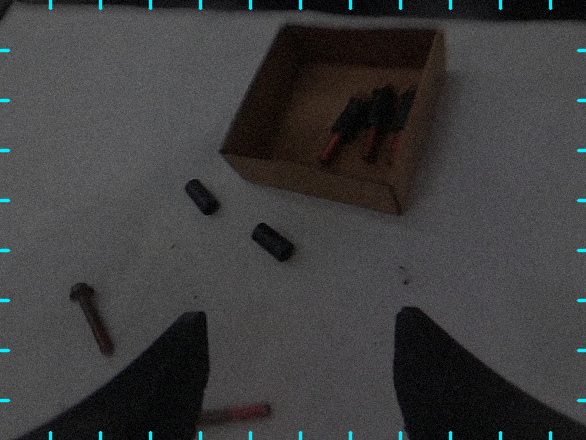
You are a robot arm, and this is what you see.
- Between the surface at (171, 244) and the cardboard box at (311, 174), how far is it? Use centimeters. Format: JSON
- {"value_cm": 14.2}
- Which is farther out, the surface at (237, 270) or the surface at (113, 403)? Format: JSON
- {"value": "surface at (237, 270)"}
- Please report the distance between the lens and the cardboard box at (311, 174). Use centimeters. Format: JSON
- {"value_cm": 34.4}
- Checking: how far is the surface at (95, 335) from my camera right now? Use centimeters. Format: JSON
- {"value_cm": 37.1}
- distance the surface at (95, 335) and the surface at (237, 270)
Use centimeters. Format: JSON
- {"value_cm": 12.9}
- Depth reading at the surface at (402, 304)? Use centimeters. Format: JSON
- {"value_cm": 31.5}
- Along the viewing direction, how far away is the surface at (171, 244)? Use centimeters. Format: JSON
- {"value_cm": 39.2}
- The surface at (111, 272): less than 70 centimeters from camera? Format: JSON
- {"value": true}
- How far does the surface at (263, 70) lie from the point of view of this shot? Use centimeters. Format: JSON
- {"value_cm": 40.3}
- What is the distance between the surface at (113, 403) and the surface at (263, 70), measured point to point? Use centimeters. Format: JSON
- {"value_cm": 36.2}
